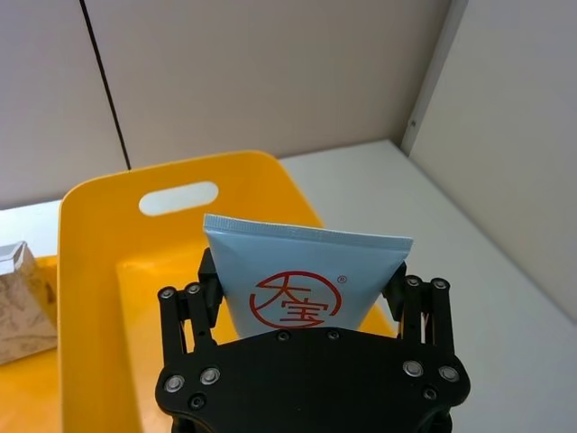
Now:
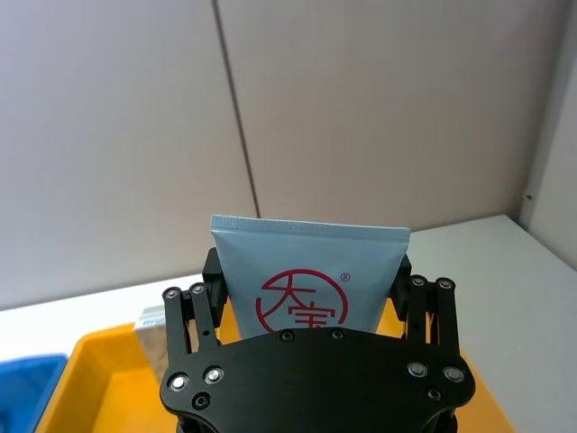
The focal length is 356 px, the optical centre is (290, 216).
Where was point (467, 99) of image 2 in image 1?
[375, 2]
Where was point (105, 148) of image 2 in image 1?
out of view
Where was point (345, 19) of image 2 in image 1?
out of view
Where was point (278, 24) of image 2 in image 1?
out of view
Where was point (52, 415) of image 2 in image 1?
out of view
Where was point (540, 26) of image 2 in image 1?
out of view
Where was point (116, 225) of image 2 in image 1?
out of view
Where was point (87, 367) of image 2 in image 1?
out of view
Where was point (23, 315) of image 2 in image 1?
out of view
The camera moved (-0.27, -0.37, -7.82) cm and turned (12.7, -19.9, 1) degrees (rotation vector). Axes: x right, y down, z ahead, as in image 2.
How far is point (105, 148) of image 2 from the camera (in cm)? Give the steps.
Same point in image 1: out of view, so can't triangulate
Depth ~ 43.1 cm
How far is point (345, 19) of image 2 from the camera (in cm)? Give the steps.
Same point in image 1: out of view, so can't triangulate
Depth ~ 38.3 cm
